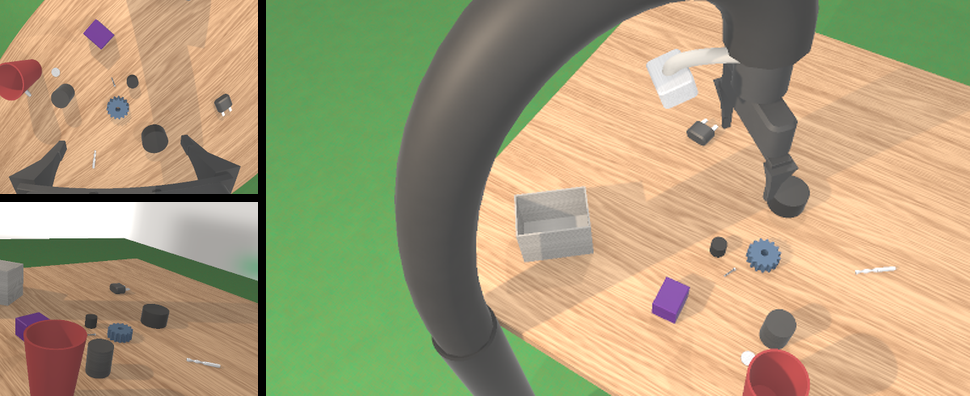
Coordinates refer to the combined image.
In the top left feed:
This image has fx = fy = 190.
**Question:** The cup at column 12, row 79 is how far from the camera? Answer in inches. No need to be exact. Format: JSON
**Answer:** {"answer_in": 13}

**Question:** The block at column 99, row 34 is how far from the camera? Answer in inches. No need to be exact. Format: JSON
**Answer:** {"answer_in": 13}

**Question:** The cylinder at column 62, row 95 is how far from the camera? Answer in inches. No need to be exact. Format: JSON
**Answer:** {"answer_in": 14}

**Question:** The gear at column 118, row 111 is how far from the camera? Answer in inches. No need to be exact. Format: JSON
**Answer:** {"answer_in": 16}

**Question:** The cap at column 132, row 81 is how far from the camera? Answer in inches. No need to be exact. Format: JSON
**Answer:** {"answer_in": 15}

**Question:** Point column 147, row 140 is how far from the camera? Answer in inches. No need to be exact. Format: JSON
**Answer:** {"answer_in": 16}

